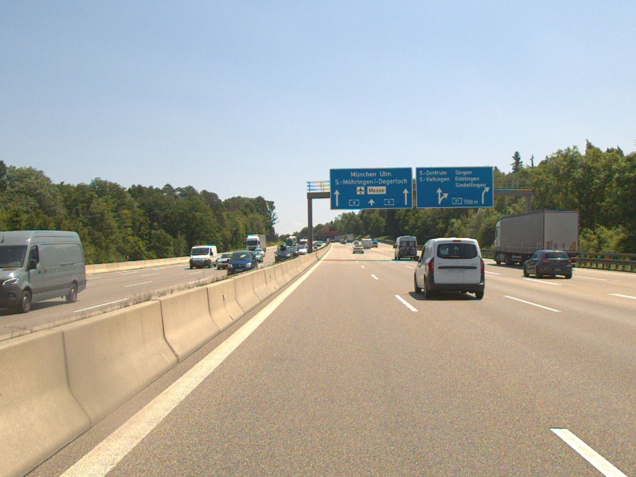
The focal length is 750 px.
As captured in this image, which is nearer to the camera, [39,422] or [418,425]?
[39,422]

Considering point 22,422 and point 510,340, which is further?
point 510,340

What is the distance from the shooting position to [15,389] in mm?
5341

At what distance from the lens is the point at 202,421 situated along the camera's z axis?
6.63 metres

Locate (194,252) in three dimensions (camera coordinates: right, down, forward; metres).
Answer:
(-12.58, 1.40, 77.24)

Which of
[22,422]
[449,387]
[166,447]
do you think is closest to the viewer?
[22,422]

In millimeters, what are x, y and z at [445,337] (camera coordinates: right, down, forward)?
(2187, 1614, 12813)

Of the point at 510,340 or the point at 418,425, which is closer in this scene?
the point at 418,425

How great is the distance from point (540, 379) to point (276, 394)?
124 inches

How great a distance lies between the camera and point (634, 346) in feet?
37.5

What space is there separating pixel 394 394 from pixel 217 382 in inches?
80.6

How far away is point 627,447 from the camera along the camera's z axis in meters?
5.66

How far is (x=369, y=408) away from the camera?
280 inches

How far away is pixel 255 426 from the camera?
21.0 ft

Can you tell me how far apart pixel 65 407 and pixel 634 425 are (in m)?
4.77

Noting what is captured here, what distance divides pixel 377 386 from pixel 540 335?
5789mm

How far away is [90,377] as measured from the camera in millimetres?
6919

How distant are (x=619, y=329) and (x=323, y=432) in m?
9.37

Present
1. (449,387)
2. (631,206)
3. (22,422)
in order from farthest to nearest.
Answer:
(631,206)
(449,387)
(22,422)

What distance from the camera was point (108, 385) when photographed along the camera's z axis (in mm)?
7184

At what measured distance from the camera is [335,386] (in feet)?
27.0

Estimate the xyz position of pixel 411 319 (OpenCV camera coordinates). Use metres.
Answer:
(1.98, 1.64, 15.90)

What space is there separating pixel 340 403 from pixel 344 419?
76 centimetres
